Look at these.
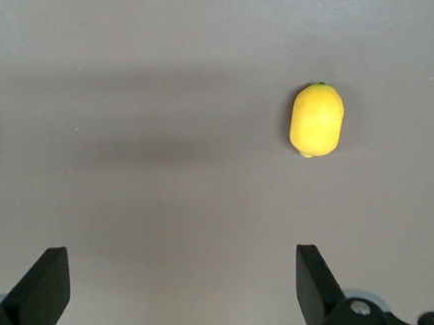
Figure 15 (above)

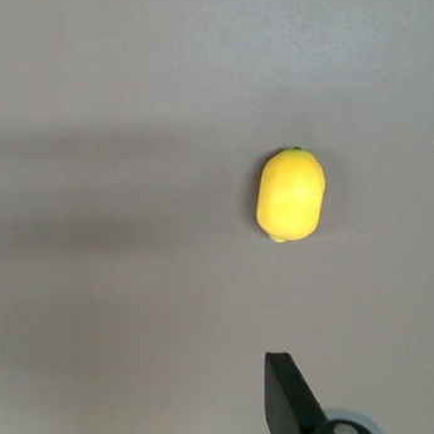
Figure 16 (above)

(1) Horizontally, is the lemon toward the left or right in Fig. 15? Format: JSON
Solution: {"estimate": "right"}
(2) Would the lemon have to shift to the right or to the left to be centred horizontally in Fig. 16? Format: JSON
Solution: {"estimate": "left"}
